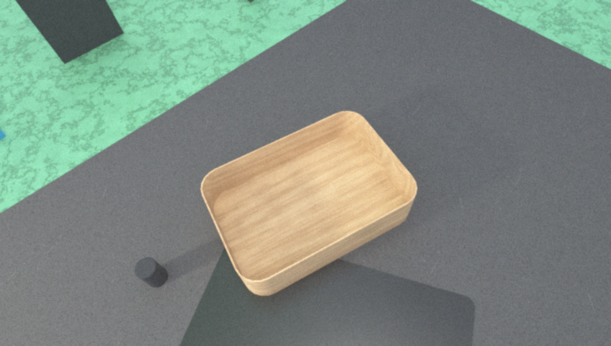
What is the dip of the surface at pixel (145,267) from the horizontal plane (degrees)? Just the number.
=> 0
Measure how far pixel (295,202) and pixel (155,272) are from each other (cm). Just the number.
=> 19.8
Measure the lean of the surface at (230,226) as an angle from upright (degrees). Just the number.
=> 90
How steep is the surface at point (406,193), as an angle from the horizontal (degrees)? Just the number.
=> 89
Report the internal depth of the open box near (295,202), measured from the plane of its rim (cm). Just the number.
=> 5.7
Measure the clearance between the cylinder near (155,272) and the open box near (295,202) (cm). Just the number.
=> 8.2
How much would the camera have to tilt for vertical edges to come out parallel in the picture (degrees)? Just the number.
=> 58
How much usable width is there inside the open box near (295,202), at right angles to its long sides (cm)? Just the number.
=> 16.3
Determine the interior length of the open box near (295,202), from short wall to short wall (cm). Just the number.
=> 23.8
